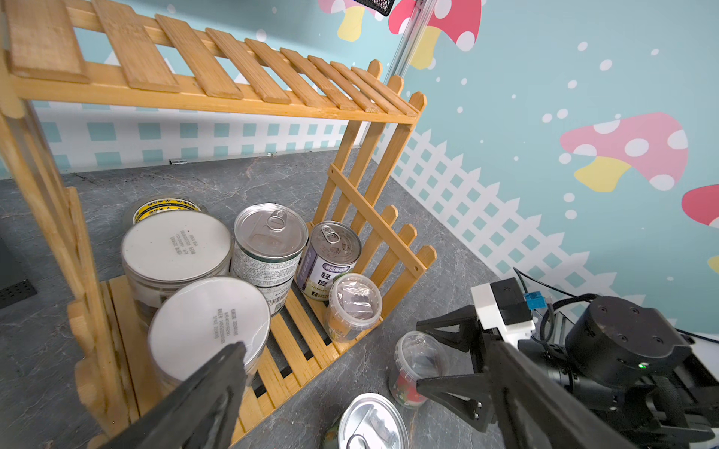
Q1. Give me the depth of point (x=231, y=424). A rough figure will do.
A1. 9 centimeters

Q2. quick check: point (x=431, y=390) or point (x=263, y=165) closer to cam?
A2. point (x=431, y=390)

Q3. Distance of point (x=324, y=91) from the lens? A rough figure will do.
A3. 21 centimeters

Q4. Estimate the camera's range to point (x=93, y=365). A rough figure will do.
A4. 13 centimeters

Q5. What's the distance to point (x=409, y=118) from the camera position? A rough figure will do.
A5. 27 centimeters

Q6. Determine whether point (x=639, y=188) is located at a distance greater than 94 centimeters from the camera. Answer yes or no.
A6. no

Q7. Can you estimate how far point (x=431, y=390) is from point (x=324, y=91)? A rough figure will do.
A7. 31 centimeters

